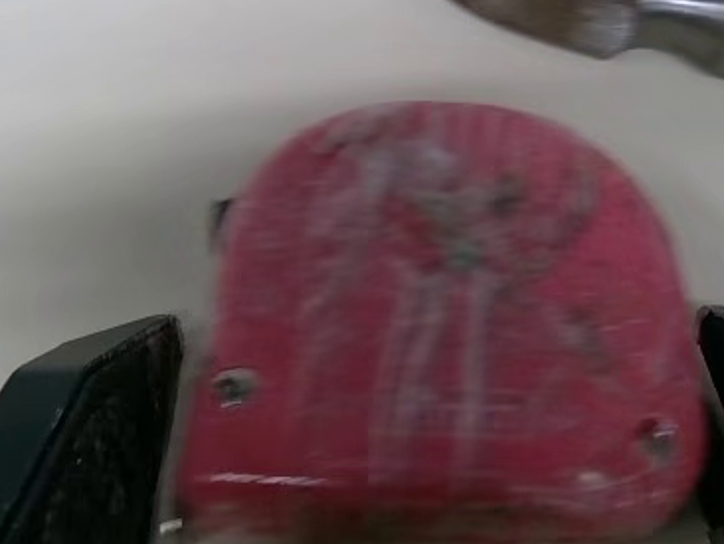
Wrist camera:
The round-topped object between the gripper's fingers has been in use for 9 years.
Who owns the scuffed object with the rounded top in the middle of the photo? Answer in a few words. The photo can't tell
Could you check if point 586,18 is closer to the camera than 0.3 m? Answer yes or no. yes
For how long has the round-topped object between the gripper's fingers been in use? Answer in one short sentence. It has been in use for 9 years.
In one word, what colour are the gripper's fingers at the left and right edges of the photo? Black
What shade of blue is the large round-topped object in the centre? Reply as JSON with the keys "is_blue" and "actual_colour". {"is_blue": false, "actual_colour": "red"}
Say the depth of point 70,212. 0.114 m
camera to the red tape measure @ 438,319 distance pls 0.083 m
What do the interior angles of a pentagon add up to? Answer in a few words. 540 degrees
